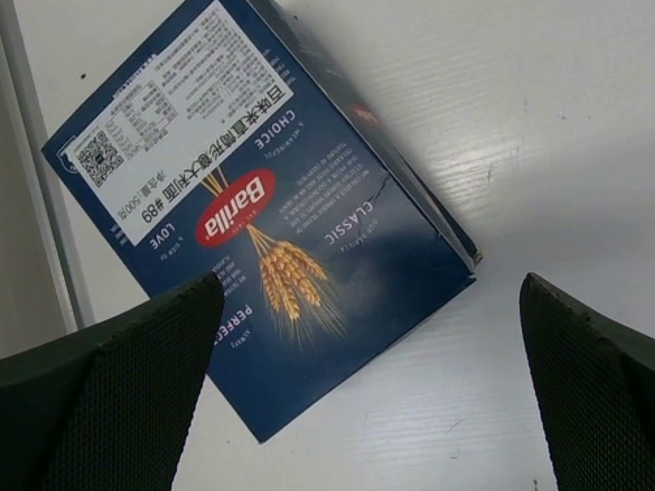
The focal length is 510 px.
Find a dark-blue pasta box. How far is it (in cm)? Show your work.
Location: (264, 211)
Opposite edges: (140, 45), (377, 356)
Span in pixels = √((377 - 140)² + (356 - 45)²) = 391 px
Real span ≈ 19.2 cm
Distance from the camera = focal length · real span / span in pixels = 510 · 19.2 / 391 = 25.0 cm
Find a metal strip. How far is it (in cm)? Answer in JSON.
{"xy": [27, 162], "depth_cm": 37.9}
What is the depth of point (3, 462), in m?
0.066
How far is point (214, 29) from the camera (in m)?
0.246
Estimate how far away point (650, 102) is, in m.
0.272
